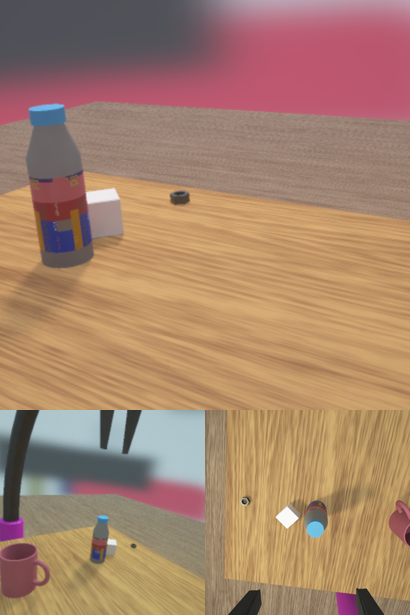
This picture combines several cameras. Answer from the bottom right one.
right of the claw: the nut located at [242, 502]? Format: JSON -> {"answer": false}
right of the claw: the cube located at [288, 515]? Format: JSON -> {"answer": false}
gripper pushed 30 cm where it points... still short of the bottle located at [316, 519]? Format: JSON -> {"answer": false}
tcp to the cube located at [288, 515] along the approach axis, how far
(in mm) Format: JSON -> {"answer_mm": 280}
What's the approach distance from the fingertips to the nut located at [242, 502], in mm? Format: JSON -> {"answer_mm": 313}
